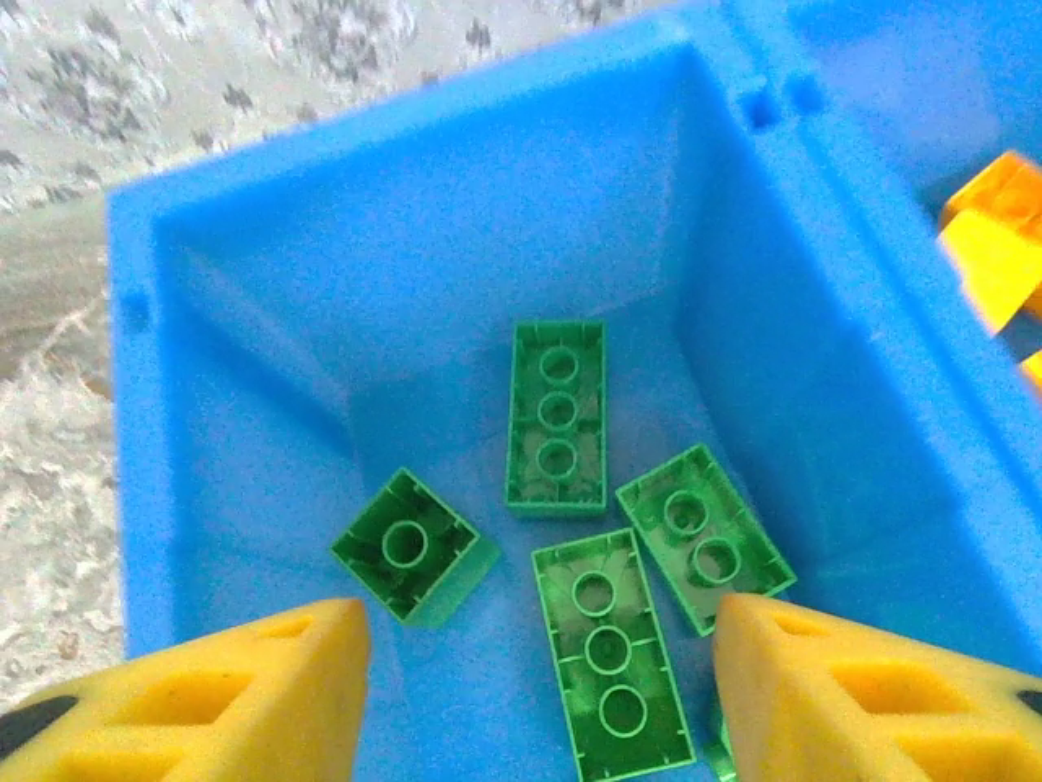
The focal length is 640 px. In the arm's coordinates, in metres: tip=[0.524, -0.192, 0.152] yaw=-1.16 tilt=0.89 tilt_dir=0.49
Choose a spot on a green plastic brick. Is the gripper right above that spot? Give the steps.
Green plastic brick: at (624, 716)
Where the gripper would land: (573, 661)
Offset right in the picture ≈ 0.015 m
Offset up in the picture ≈ -0.014 m
Picture right, in the arm's axes = (cos(yaw), sin(yaw)) = (cos(-1.16), sin(-1.16)) = (0.399, -0.917)
Picture up, in the arm's axes = (-sin(yaw), cos(yaw)) = (0.917, 0.399)
Move = offset right × picture right + offset up × picture up = 0.015 × (0.399, -0.917) + (-0.014) × (0.917, 0.399) = (-0.007, -0.019) m
Target = tip + move = (0.524, -0.192) + (-0.007, -0.019) = (0.517, -0.211) m
Distance to move = √((-0.007)² + (-0.019)²) = 0.02025 m
Lined up (within 0.02 m)? 0.02025 ≥ 0.02, so no
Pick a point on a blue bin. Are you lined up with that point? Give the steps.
Blue bin: at (660, 175)
Where the gripper would land: (573, 661)
Offset right in the picture ≈ 0.031 m
Offset up in the picture ≈ 0.125 m
Picture right, in the arm's axes = (cos(yaw), sin(yaw)) = (cos(-1.16), sin(-1.16)) = (0.399, -0.917)
Picture up, in the arm's axes = (-sin(yaw), cos(yaw)) = (0.917, 0.399)
Move = offset right × picture right + offset up × picture up = 0.031 × (0.399, -0.917) + 0.125 × (0.917, 0.399) = (0.127, 0.021) m
Target = tip + move = (0.524, -0.192) + (0.127, 0.021) = (0.651, -0.171) m
Distance to move = √(0.127² + 0.021²) = 0.129 m
Lined up (within 0.02 m)? 0.129 ≥ 0.02, so no
